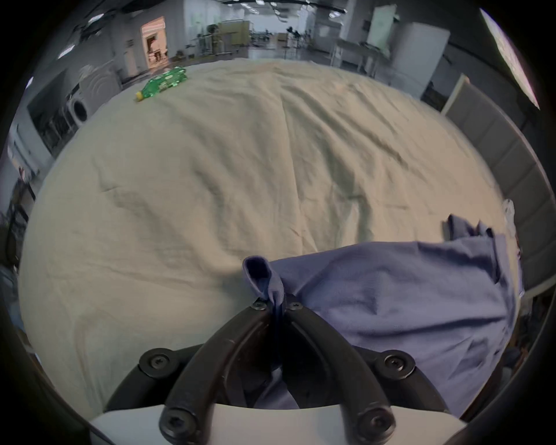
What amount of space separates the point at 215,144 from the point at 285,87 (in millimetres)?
241

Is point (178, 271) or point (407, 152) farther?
point (407, 152)

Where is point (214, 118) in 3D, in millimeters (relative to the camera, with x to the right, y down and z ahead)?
(-96, -157, 203)

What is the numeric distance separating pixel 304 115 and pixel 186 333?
1.033 ft

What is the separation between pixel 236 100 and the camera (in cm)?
23.4

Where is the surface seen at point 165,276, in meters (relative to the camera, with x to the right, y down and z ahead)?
(-0.109, 0.051, 0.130)

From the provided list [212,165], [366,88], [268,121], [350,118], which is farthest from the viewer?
[366,88]

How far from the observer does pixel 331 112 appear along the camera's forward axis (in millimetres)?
235

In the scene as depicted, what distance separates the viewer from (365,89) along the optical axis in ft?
1.20

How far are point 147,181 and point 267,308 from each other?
183mm

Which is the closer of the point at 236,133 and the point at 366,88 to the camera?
the point at 236,133

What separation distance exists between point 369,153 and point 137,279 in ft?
1.09

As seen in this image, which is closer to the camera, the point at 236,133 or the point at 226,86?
the point at 236,133

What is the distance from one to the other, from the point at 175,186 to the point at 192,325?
143 mm

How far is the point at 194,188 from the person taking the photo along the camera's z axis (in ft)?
0.52

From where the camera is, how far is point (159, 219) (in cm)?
14.2

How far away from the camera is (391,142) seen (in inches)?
8.63

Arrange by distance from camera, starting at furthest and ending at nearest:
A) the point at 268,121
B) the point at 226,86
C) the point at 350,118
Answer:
the point at 226,86, the point at 350,118, the point at 268,121

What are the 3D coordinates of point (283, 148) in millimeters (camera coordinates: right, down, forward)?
(6, -90, 185)

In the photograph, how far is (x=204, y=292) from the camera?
0.13m

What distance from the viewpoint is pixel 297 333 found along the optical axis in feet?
0.23

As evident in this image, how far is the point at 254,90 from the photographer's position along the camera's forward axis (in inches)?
10.31

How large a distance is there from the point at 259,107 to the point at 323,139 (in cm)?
12.0
